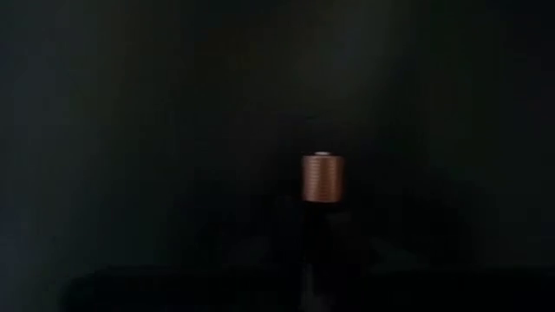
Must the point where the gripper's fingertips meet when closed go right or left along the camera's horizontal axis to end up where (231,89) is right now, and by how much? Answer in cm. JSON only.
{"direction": "left", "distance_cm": 2.7}

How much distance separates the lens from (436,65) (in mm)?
96

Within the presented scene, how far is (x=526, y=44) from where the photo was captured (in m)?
0.093

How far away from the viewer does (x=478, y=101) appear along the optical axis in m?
0.095

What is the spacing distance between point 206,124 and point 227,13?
1.62 inches

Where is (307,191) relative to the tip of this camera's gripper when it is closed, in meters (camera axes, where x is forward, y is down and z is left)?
(-0.011, -0.008, 0.000)

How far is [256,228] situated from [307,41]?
70mm

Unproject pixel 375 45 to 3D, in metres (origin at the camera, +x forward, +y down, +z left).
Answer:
(0.097, -0.039, -0.034)

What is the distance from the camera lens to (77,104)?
0.109 metres

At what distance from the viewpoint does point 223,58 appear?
10.3cm

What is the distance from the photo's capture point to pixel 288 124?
0.333ft

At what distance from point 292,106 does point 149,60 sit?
0.057 metres

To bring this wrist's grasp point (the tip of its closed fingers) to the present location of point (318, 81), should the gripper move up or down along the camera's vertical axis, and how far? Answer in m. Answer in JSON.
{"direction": "up", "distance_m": 0.047}

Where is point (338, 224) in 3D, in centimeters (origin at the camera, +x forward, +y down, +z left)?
(8.2, 1.9, -1.7)

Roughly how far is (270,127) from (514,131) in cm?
8.4

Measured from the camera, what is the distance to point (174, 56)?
0.104m

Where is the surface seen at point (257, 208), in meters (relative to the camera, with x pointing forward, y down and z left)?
(0.104, 0.018, 0.008)

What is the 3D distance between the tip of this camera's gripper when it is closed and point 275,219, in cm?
2.4

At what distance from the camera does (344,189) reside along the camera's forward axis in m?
0.101

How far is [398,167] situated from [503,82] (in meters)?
0.045

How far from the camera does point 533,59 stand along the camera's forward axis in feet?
0.305

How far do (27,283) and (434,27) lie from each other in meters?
0.185
